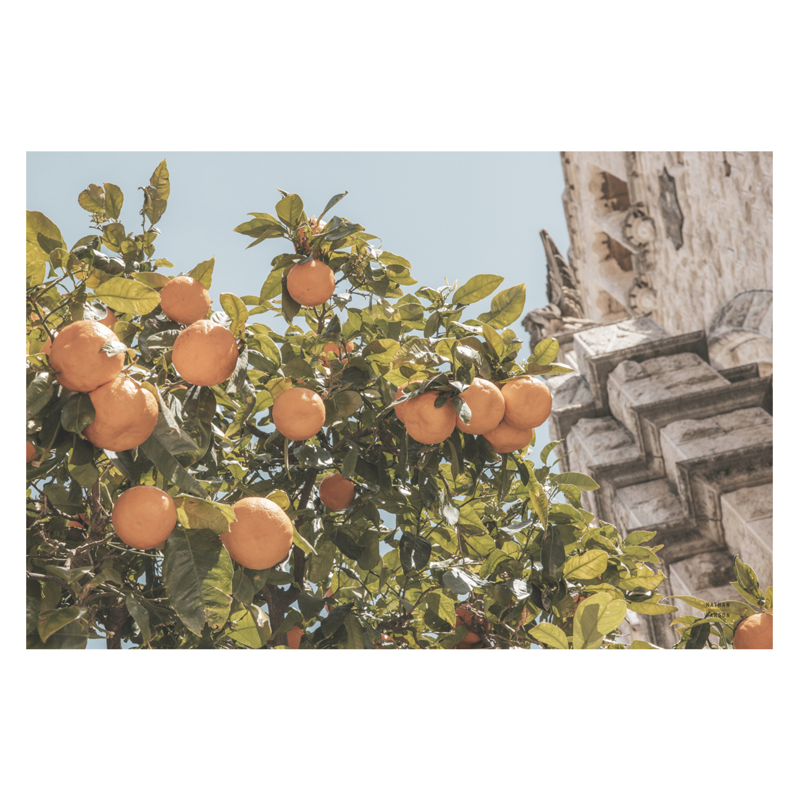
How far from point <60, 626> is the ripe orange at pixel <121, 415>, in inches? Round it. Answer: Approximately 9 inches.
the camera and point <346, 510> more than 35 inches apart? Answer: yes
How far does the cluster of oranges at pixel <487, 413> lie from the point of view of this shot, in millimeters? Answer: The depth is 965 millimeters.
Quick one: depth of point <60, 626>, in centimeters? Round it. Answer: Estimated at 84 centimeters.
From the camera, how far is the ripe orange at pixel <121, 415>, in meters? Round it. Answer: The ripe orange at pixel <121, 415> sits about 0.86 meters away.
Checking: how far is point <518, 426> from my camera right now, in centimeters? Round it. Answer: 100 centimeters.
